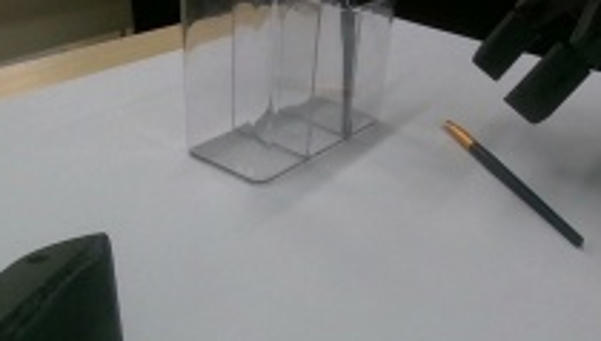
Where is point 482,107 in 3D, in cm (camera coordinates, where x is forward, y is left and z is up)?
(46.3, -13.7, 4.7)

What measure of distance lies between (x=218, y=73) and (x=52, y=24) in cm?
153.6

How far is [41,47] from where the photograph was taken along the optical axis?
1702mm

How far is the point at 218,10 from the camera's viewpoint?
320 millimetres

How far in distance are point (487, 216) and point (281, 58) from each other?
137 millimetres

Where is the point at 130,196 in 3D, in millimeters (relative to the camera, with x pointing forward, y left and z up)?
(326, 87, -14)

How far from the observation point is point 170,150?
1.223 feet

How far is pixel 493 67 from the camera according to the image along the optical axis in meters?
0.402

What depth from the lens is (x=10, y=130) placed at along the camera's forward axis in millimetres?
381

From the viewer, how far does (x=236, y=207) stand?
1.060ft

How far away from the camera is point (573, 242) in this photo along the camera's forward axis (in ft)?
1.015

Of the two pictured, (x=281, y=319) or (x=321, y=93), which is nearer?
(x=281, y=319)

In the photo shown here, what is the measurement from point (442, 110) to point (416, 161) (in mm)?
87

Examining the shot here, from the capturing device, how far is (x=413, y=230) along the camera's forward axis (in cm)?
31.3

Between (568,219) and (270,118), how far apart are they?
17.0 centimetres

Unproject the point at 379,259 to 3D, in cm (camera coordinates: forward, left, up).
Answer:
(29.0, -3.7, -4.2)

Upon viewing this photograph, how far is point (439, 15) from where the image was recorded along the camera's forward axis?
3.800 feet

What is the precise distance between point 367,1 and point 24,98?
232mm

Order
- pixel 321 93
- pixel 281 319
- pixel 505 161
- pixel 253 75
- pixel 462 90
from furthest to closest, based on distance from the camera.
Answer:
pixel 462 90, pixel 505 161, pixel 321 93, pixel 253 75, pixel 281 319

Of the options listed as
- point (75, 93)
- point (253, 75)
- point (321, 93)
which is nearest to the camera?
point (253, 75)

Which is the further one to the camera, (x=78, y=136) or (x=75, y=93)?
(x=75, y=93)

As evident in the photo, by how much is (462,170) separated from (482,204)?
0.131 ft

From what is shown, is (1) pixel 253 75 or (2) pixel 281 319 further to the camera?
(1) pixel 253 75
